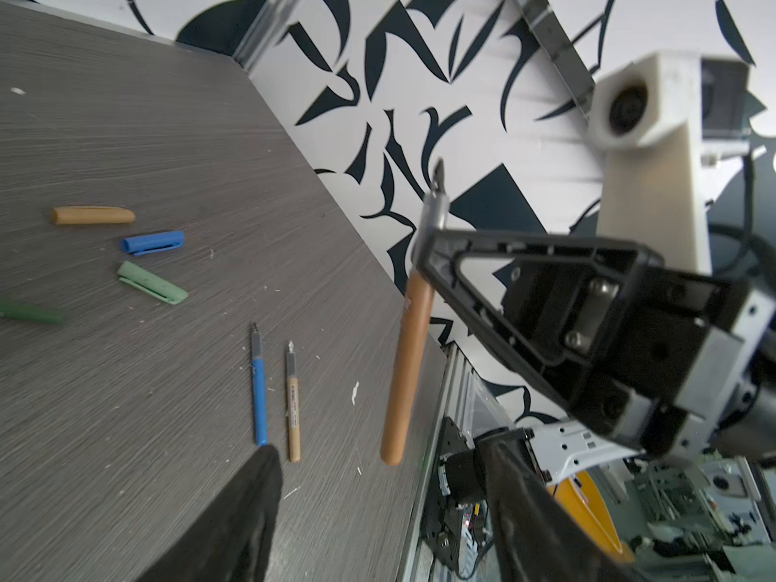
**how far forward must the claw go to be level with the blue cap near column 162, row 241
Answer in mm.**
252mm

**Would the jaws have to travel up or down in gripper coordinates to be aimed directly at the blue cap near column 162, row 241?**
down

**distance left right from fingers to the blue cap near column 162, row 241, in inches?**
left 8.5in

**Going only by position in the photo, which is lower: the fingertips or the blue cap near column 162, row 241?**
the fingertips

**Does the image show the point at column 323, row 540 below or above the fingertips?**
below

